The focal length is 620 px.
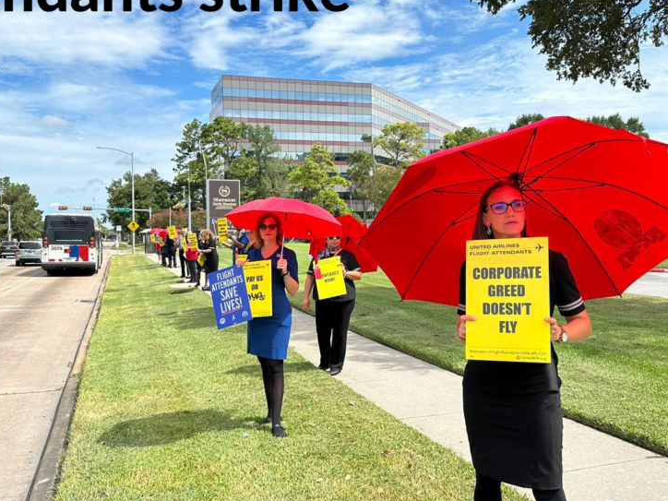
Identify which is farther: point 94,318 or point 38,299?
point 38,299

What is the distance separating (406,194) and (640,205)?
42.6 inches

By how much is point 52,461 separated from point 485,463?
4.03 metres

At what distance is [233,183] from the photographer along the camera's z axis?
32.9m

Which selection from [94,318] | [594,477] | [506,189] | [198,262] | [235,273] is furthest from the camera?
[198,262]

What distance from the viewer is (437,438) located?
5.41 metres

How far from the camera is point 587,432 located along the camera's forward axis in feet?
18.1

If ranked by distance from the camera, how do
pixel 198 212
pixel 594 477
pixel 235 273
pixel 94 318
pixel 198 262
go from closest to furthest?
pixel 594 477
pixel 235 273
pixel 94 318
pixel 198 262
pixel 198 212

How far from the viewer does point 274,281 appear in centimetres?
538

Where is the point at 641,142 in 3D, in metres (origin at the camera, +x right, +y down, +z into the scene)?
(1.32, -0.46, 2.69)

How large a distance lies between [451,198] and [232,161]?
2701 inches

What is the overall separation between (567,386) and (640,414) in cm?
111

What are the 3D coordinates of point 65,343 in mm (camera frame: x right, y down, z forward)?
(-5165, 1796, 11738)

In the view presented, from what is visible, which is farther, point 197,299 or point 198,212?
point 198,212

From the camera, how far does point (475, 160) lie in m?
2.70

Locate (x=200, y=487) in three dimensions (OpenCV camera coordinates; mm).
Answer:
(-961, 1706, 4426)

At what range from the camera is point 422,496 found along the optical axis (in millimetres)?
4206

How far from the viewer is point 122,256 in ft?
190

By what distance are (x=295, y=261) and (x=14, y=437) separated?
3.48 metres

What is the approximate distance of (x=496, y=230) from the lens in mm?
2804

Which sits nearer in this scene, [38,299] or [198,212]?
[38,299]

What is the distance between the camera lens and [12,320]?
1481cm

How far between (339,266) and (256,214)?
84.8 inches
